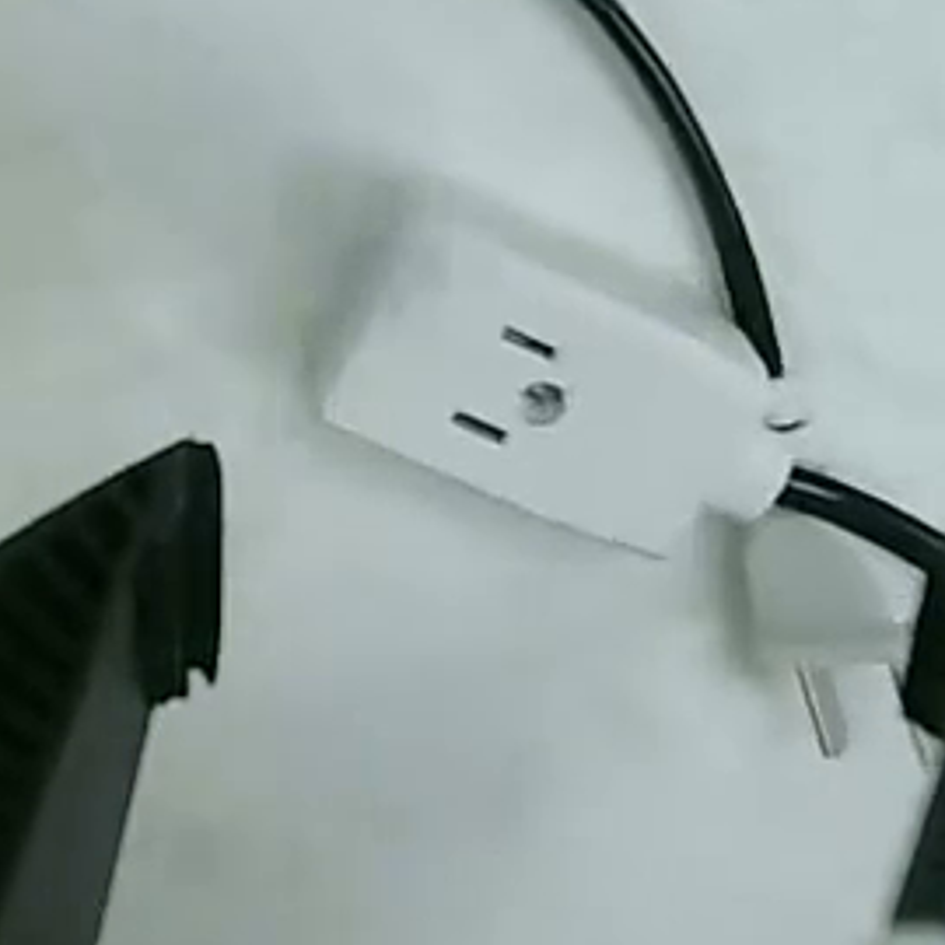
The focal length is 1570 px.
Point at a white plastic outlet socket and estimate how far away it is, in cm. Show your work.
Pixel: (512, 362)
Edge pixels: (367, 296), (783, 478)
Apparent size = √((783 − 367)² + (478 − 296)²) = 454 px
Real size ≈ 5.6 cm
Depth = focal length × real size / apparent size = 1570 × 5.6 / 454 = 19.4 cm
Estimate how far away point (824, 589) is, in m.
0.212
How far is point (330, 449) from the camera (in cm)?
21.4
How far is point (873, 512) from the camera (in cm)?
20.4
